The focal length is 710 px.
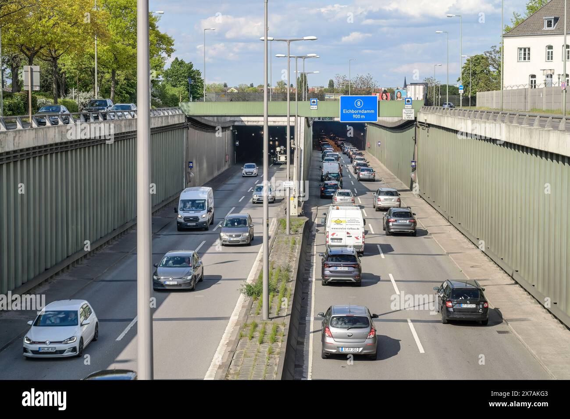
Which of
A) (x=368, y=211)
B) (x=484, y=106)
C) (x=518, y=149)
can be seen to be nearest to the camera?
(x=518, y=149)

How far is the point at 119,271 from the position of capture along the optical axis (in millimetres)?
33406

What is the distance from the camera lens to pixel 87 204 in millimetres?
36562

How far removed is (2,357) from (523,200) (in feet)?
69.5

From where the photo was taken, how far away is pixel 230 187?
72438 mm

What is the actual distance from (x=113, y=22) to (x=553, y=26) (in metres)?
48.0

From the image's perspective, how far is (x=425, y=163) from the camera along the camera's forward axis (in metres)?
62.8

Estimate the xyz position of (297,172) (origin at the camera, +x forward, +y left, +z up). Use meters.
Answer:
(54.31, -0.99, 2.83)

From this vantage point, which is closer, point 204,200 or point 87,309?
point 87,309

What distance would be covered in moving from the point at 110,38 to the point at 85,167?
91.0ft

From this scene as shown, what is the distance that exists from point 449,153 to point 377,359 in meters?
32.2

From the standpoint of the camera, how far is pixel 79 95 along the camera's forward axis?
7106cm

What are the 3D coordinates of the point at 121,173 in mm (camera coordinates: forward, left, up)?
(43969, 10117, 2241)

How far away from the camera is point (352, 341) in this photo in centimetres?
2034

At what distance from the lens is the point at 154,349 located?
2141 cm

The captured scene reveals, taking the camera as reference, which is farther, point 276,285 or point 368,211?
point 368,211

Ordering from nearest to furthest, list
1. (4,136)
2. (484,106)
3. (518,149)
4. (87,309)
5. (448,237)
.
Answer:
(87,309)
(4,136)
(518,149)
(448,237)
(484,106)

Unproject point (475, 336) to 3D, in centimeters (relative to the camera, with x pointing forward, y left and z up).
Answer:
(2392, -641, -428)

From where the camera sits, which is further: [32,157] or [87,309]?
[32,157]

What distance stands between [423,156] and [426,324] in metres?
40.2

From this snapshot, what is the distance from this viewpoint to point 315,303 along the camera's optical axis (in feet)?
91.9

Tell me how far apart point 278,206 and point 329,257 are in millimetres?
27407

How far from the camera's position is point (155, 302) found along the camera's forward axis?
90.6 ft
